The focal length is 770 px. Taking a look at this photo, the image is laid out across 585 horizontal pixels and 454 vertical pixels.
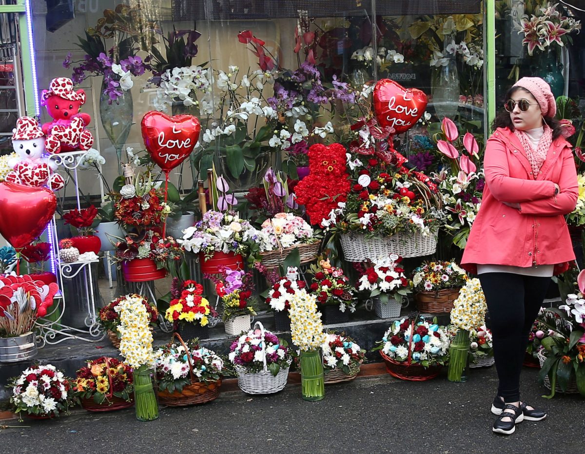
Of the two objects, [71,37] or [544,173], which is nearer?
[544,173]

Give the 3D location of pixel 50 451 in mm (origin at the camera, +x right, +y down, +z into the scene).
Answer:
(-1289, 1198, 4094)

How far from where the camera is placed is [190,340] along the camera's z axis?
5020mm

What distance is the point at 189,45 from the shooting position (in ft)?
19.3

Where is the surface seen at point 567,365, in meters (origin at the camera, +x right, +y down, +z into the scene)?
(1.58, 0.80, 4.42)

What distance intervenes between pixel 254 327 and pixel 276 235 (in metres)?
0.72

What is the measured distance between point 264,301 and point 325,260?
1.76 feet

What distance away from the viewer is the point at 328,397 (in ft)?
15.4

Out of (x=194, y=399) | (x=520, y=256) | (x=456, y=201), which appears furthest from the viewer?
(x=456, y=201)

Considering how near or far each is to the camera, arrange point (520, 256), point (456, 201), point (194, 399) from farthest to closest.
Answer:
1. point (456, 201)
2. point (194, 399)
3. point (520, 256)

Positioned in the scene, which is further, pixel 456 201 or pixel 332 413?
pixel 456 201

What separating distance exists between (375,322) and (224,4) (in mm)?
2638

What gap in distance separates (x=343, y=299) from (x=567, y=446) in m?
1.79

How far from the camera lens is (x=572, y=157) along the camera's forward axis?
4.07 metres

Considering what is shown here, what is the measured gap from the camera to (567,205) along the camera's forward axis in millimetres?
3889

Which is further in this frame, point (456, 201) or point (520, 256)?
point (456, 201)

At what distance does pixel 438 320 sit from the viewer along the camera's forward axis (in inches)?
211

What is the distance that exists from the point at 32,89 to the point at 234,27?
1584mm

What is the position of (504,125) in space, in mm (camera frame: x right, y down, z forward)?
(1120, -536, 4047)

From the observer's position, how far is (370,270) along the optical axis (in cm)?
529

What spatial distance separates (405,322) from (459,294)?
0.44m

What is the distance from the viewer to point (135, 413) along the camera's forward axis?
14.8 feet

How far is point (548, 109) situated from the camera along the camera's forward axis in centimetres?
399
